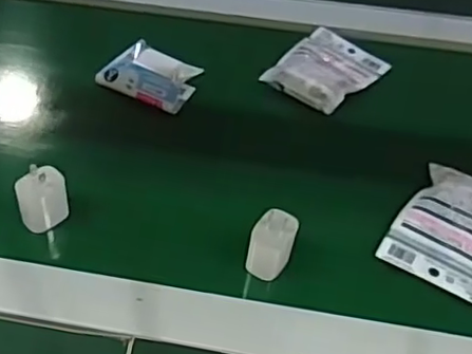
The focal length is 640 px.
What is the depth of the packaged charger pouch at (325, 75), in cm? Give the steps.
Opposite edges: (259, 79), (390, 66)
Actual size ≈ 14.7 cm
Size in pixels = sqrt((390 - 259)^2 + (79 - 66)^2) = 132 px
Distance = focal length * actual size / size in pixels = 640 * 14.7 / 132 = 71.3 cm
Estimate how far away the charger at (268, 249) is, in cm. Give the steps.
Opposite edges: (281, 209), (260, 280)
Actual size ≈ 6.3 cm
Size in pixels = sqrt((281 - 260)^2 + (280 - 209)^2) = 74 px
Distance = focal length * actual size / size in pixels = 640 * 6.3 / 74 = 54.5 cm
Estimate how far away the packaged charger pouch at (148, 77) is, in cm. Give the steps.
Opposite edges: (110, 60), (189, 98)
Actual size ≈ 9.6 cm
Size in pixels = sqrt((189 - 110)^2 + (98 - 60)^2) = 88 px
Distance = focal length * actual size / size in pixels = 640 * 9.6 / 88 = 69.8 cm
